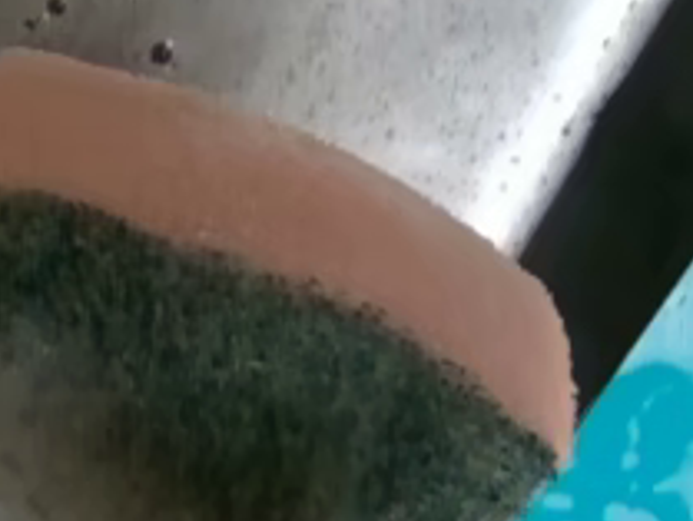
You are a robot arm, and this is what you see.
Find the depth of the spot at x=180, y=379. [centimeters] Digits only.
Answer:
8.7
Checking: how far is the spot at x=363, y=134 from my camera right now, in centimeters? Digits only.
Answer:
18.1
distance the spot at x=396, y=31 and the spot at x=187, y=270
[centimeters] Digits only.
Answer:
9.6
distance from camera to the spot at x=187, y=270, in centimeters? Digits only.
Answer:
8.8
